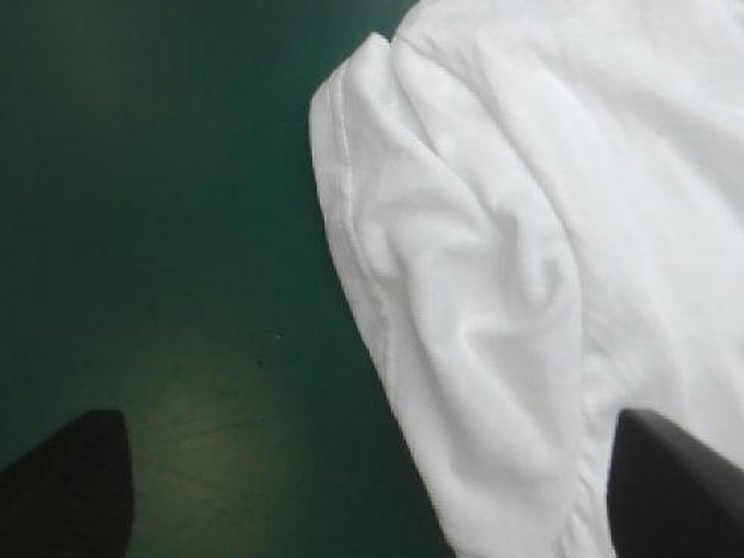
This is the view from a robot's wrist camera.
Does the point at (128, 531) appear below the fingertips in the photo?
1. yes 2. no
1
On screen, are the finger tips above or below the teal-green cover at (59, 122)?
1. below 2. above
1
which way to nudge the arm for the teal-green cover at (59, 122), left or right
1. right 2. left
2
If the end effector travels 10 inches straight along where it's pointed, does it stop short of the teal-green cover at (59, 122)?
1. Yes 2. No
2
